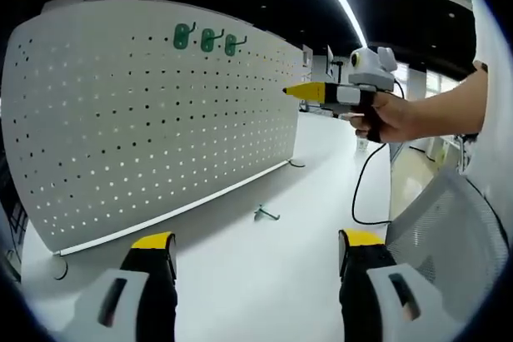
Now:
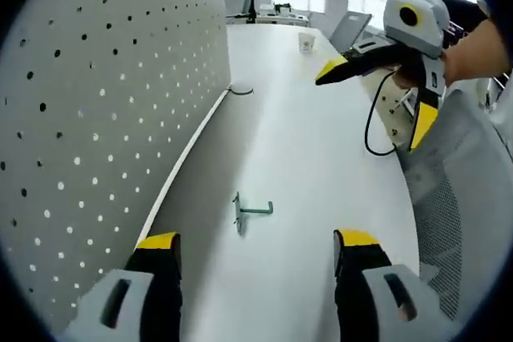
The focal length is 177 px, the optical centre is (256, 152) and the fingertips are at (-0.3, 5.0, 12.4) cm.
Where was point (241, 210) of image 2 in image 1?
[260, 210]
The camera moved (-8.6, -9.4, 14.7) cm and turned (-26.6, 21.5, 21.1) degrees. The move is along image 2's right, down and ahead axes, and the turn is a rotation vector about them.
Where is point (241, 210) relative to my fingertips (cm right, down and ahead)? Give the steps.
Same point in image 1: (260, 210)
Lens distortion: small
Without the rotation = (260, 210) rotated by (26.6, -21.5, -21.1) degrees = (198, 135)
Parallax in y = 135 - 210 = -75 px
Pixels from centre = 135 - 152 = -17 px
Depth = (focal length * move down - pixels from centre * move ahead) / parallax = (177 * (-9.4) - (-17) * 14.7) / (-75) = (-1663.8 - (-249.9)) / (-75) = -1413.9 / (-75) = 18.9 cm
Right of the camera ≈ -1.6 cm
Down from the camera ≈ 6.5 cm
Offset = (right, down, depth) - fingertips = (-1.6, 6.5, 18.9) - (-0.3, 5.0, 12.4) = (-1.3, 1.5, 6.5) cm
Between the fingers? no
